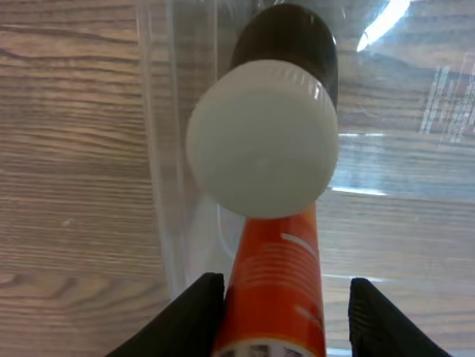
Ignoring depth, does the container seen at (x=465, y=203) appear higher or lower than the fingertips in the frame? higher
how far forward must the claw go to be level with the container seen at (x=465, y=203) 9.7 cm
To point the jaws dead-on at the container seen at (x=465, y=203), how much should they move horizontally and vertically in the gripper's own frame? right by 10.7 cm; down by 3.1 cm
